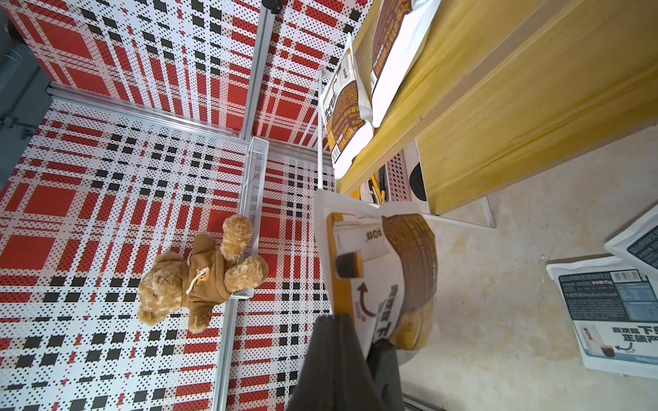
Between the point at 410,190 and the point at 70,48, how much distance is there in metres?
0.907

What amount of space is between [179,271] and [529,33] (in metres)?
0.663

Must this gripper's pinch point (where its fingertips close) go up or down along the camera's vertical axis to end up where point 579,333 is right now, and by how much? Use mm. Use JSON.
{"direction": "down", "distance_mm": 119}

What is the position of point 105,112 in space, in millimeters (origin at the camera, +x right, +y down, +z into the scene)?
(-661, -245, 671)

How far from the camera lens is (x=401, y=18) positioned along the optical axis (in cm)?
16.8

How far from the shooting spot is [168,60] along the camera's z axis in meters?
0.576

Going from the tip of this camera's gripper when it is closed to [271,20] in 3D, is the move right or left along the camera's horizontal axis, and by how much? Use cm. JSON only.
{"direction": "left", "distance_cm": 12.4}

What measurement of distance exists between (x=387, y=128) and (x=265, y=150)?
592 millimetres

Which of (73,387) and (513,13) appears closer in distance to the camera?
(513,13)

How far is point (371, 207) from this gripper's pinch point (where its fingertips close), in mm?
62

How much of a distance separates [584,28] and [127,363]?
921 mm

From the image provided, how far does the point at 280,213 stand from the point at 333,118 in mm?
575

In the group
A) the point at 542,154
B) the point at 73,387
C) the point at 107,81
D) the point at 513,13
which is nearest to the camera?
the point at 513,13

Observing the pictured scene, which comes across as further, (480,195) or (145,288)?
(145,288)

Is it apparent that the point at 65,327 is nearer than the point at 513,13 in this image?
No

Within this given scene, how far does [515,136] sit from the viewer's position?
0.916 ft

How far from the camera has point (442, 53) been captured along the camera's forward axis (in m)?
0.167

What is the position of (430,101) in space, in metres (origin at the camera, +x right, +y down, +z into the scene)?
(0.074, -0.069, 0.171)

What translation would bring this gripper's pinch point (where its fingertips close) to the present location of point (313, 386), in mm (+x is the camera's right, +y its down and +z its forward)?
(-6, -4, -33)

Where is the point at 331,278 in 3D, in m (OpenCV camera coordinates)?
(0.000, 0.031, 0.102)

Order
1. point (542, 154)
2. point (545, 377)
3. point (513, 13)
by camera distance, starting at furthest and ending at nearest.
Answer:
point (545, 377)
point (542, 154)
point (513, 13)

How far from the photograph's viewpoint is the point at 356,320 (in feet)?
0.353

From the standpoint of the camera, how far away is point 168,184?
26.75 inches

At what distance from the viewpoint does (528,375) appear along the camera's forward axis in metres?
0.360

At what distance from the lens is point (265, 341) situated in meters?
0.644

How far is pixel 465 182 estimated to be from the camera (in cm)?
33.1

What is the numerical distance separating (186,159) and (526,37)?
2.701 ft
